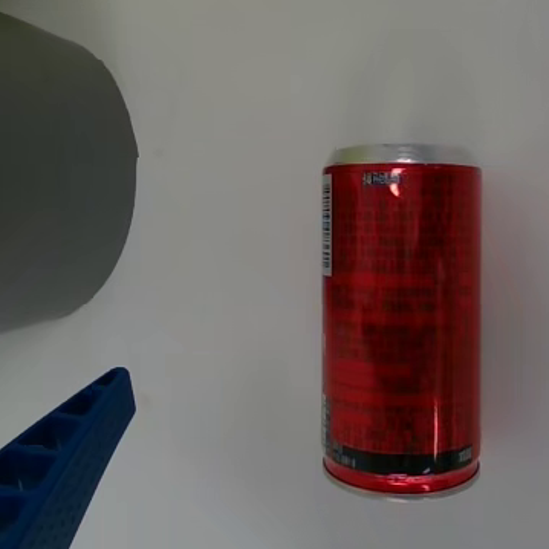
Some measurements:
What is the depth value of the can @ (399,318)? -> 174 mm
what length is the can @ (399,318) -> 101 mm
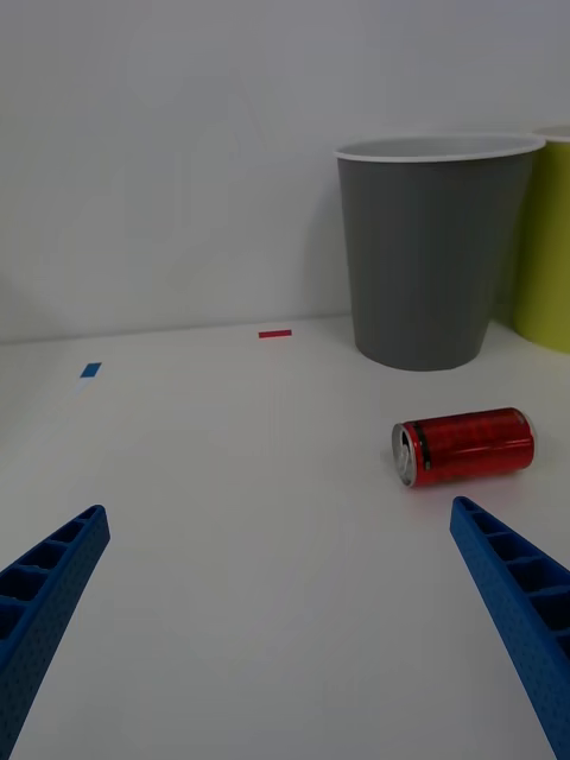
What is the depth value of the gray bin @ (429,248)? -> 449 mm
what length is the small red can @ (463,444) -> 109 mm
